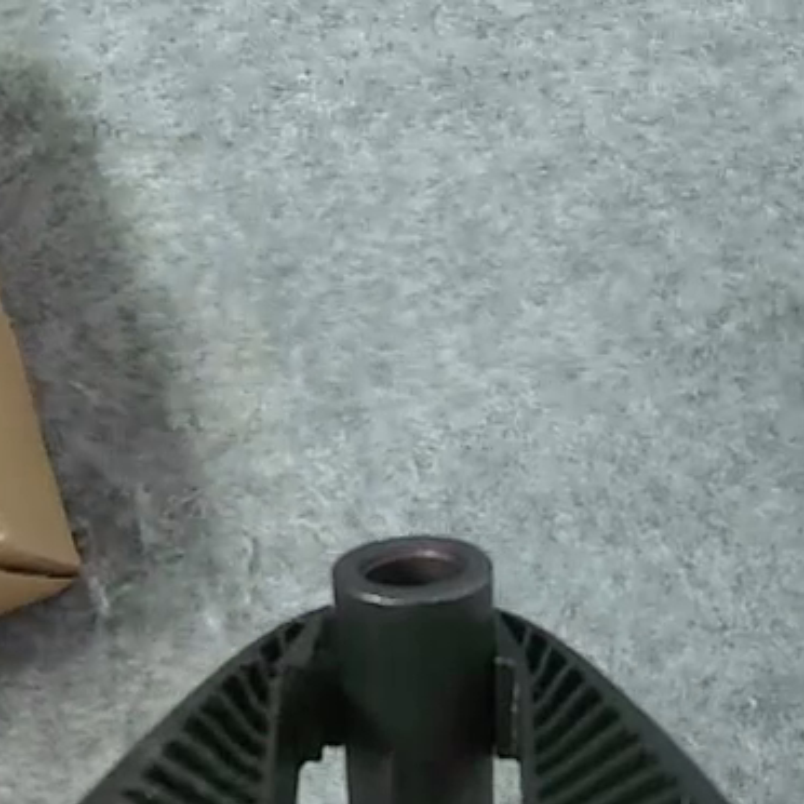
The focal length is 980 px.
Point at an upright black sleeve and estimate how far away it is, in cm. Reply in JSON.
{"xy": [416, 703], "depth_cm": 12.3}
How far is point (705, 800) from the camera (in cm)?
9.6
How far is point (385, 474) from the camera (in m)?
0.30
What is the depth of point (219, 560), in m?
0.29
